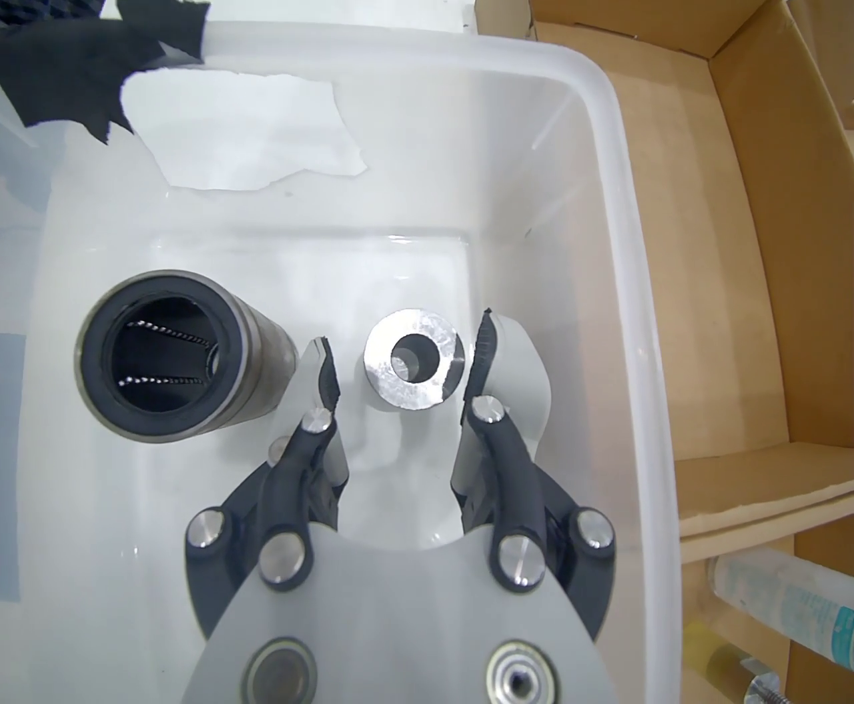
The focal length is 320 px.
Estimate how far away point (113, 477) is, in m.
0.148
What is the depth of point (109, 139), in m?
0.102
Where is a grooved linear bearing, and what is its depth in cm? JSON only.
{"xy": [178, 353], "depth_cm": 12.0}
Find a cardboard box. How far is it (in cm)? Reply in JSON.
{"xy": [707, 279], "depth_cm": 19.7}
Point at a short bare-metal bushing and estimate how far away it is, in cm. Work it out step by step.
Pixel: (386, 381)
Edge pixels: (401, 408), (427, 311)
Apparent size = √((427 - 401)² + (408 - 311)²) = 100 px
Real size ≈ 3.8 cm
Distance = focal length · real size / apparent size = 320 · 3.8 / 100 = 12.2 cm
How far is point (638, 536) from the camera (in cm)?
7.7
